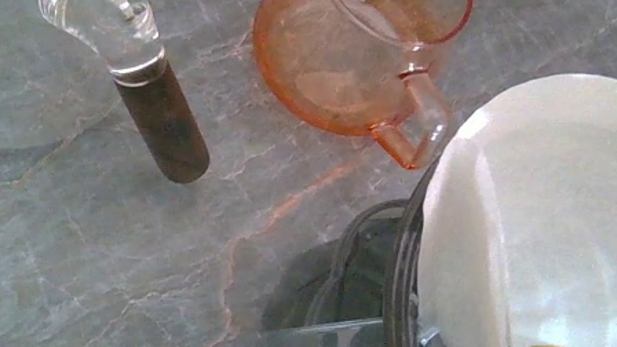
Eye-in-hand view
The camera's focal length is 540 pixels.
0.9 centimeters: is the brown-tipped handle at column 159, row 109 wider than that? yes
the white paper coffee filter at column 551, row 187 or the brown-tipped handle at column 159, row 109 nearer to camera the white paper coffee filter
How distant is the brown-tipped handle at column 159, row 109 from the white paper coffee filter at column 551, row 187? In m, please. 0.138 meters
